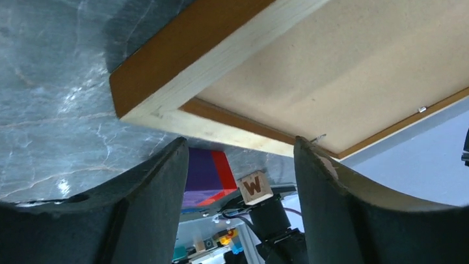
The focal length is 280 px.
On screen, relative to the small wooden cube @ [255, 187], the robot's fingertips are higher.
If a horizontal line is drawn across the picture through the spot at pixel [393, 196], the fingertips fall above it.
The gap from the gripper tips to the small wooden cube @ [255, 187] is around 21 cm.
